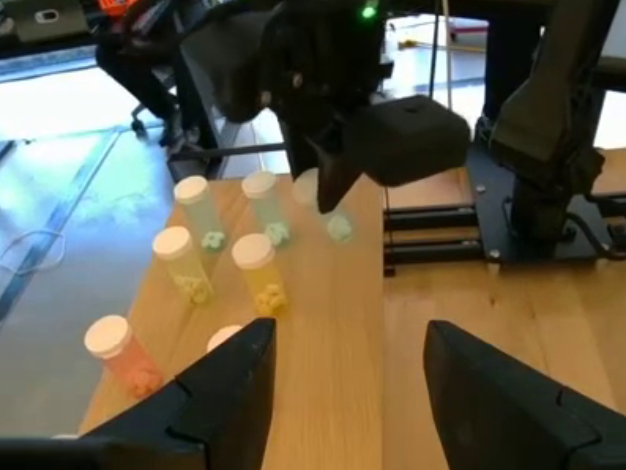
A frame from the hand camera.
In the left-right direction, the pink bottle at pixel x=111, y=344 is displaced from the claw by 0.132 meters to the left.
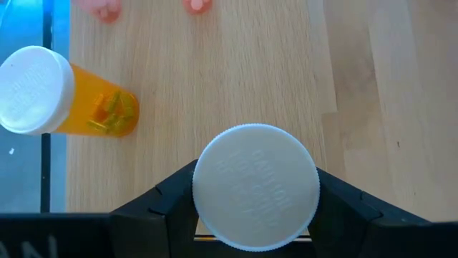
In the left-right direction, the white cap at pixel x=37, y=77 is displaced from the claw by 0.114 meters to the left.
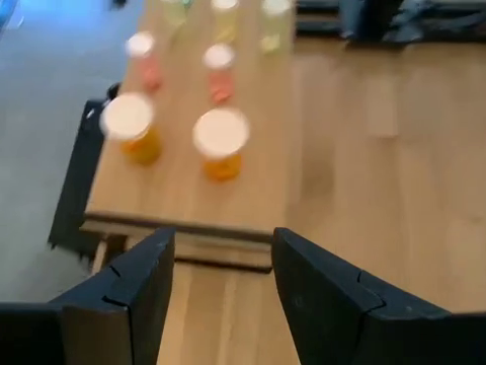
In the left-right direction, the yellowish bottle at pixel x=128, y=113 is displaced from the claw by 0.074 meters to the left.
